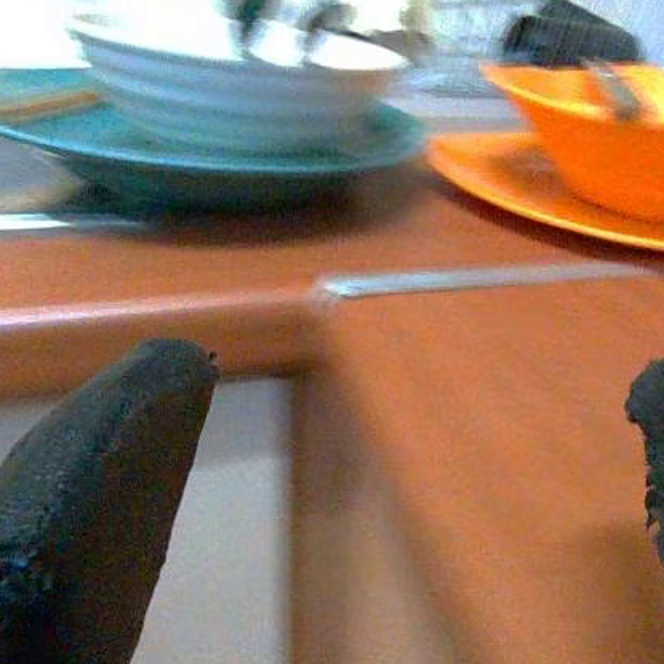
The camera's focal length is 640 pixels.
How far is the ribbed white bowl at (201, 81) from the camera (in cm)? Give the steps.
Actual size ≈ 12.7 cm
Opposite edges: (91, 70), (375, 100)
Size in pixels = √((375 − 91)² + (100 − 70)²) = 286 px
Distance = focal length × actual size / size in pixels = 640 × 12.7 / 286 = 28.4 cm
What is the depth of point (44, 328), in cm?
21.5
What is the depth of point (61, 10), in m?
0.660
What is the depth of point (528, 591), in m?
0.132
